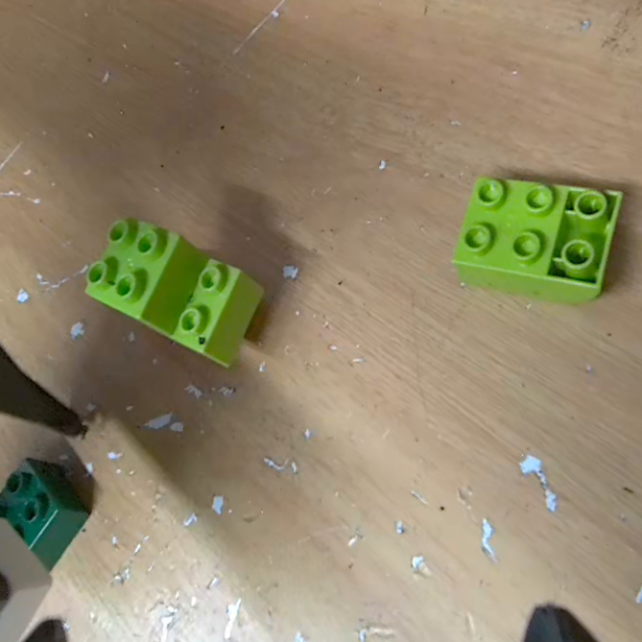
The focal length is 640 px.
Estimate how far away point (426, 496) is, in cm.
21.4
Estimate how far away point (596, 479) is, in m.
0.19
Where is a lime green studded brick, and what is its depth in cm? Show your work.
Location: (534, 245)
Edges: (464, 221), (608, 251)
Span in the image = √((608 − 464)² + (251 − 221)²) = 147 px
Actual span ≈ 4.6 cm
Distance from the camera = focal length × actual span ÷ span in the image = 640 × 4.6 ÷ 147 = 20.0 cm
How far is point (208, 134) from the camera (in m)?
0.33
